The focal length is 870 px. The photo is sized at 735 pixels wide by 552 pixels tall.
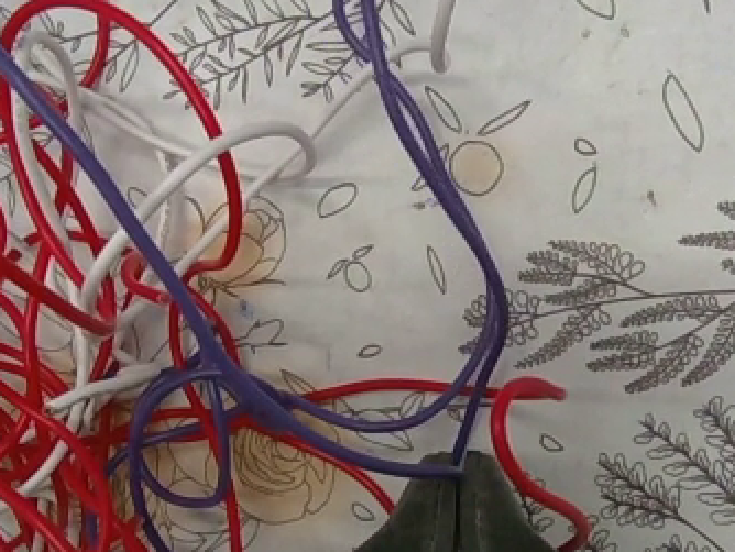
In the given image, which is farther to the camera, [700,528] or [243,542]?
[243,542]

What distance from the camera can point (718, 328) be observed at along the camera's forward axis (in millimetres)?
135

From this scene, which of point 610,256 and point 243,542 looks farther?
point 243,542

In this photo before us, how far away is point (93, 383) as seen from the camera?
0.506 ft

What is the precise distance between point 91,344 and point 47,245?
0.02 metres

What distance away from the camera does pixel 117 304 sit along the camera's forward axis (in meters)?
0.16

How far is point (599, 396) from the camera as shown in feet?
0.46

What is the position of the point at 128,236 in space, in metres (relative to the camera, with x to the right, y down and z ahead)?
(-0.036, -0.006, 0.137)

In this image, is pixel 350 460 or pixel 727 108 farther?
pixel 350 460

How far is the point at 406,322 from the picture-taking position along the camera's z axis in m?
0.15

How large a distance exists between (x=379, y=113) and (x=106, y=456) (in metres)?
0.08

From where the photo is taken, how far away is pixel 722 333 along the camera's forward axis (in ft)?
0.44

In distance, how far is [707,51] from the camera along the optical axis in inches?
5.30

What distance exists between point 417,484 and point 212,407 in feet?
0.17

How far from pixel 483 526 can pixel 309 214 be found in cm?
7.3

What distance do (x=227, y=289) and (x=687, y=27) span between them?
9.2cm

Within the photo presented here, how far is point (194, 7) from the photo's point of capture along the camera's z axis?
165 millimetres

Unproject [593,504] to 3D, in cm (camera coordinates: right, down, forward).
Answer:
(3.9, 3.9, 14.2)

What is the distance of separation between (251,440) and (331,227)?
0.04 m

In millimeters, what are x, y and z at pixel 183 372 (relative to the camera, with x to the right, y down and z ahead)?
(-33, 18, 160)

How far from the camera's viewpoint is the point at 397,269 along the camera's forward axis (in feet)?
0.50
